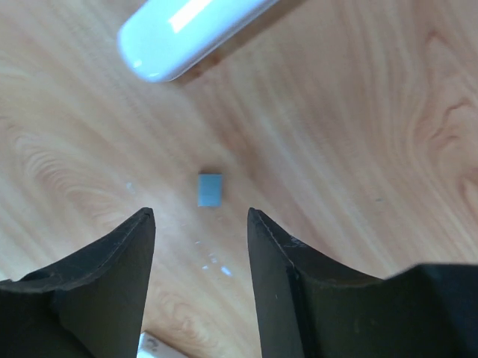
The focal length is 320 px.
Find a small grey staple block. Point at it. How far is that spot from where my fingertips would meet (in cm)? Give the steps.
Where the fingertips would meet: pixel (187, 216), depth ≈ 14.9 cm
Small grey staple block: pixel (209, 192), depth ≈ 18.1 cm
Ahead = object depth − fingertip depth = 18.1 − 14.9 = 3.2 cm
Right of the fingertips ≈ 1.1 cm
Down from the fingertips ≈ -1.0 cm
Distance = √(ahead² + right² + down²) = √(3.2² + 1.1² + (-1.0)²) = 3.5 cm
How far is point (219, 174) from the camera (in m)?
0.179
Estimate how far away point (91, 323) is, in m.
0.067
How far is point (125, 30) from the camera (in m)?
0.126
